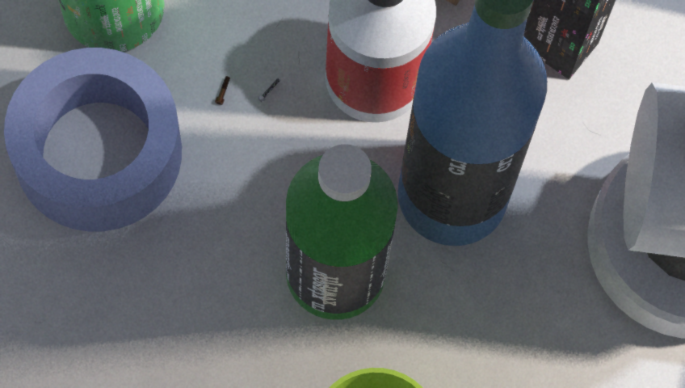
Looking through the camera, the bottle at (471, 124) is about 96.3 cm away.
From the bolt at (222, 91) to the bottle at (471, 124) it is 26.5 cm.
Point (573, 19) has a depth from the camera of 111.9 cm.
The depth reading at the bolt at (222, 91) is 117.4 cm.
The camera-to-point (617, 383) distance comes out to 111.5 cm.
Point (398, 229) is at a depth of 114.8 cm.
